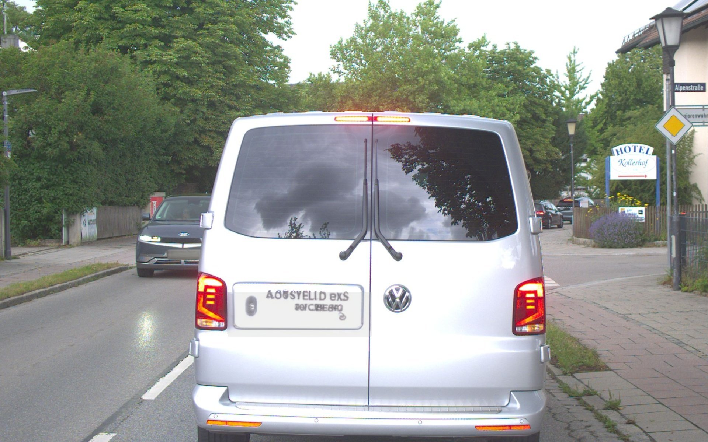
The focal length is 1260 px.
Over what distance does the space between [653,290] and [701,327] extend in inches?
229

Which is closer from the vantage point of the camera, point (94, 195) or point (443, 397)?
point (443, 397)

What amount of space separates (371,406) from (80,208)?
30.6m

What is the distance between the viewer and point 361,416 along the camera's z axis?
20.2 ft

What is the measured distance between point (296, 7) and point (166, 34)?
22.9 feet

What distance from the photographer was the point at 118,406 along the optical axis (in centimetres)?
919

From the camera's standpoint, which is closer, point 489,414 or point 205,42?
point 489,414

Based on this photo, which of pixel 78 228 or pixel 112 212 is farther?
pixel 112 212

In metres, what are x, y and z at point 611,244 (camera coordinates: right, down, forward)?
(7.17, 0.78, 34.87)

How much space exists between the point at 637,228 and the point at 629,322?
20102mm

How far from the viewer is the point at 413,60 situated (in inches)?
3145

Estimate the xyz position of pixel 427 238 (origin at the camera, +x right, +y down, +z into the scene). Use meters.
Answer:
(0.37, 0.11, 6.17)

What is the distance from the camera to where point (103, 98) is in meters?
34.7

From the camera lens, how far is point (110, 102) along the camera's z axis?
3538cm

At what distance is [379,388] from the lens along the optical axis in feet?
19.9

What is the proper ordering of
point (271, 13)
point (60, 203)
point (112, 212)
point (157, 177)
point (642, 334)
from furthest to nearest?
1. point (271, 13)
2. point (157, 177)
3. point (112, 212)
4. point (60, 203)
5. point (642, 334)

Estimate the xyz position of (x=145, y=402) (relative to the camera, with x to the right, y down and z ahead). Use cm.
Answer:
(-153, 137, 940)

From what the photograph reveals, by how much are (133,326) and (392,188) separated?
30.1 feet

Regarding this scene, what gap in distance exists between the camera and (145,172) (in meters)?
43.3

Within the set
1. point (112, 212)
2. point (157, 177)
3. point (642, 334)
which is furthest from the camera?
point (157, 177)

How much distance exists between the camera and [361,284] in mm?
6151

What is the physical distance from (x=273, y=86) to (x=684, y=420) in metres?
44.1

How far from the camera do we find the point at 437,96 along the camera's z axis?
79219 mm
